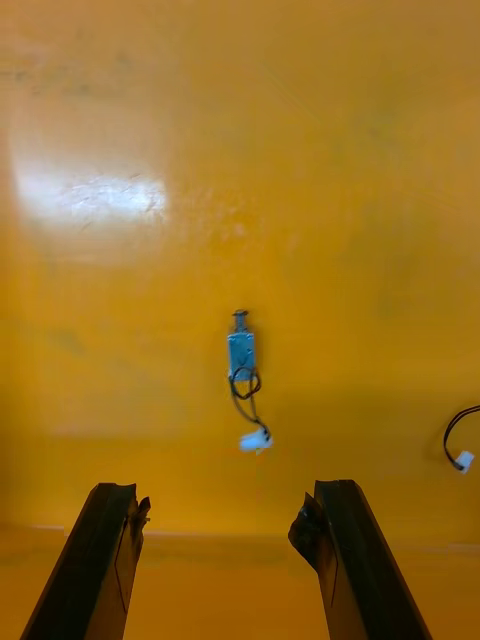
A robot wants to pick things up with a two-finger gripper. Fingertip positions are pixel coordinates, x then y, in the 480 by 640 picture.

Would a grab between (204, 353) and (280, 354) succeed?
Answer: Yes

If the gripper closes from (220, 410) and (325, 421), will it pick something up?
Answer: No

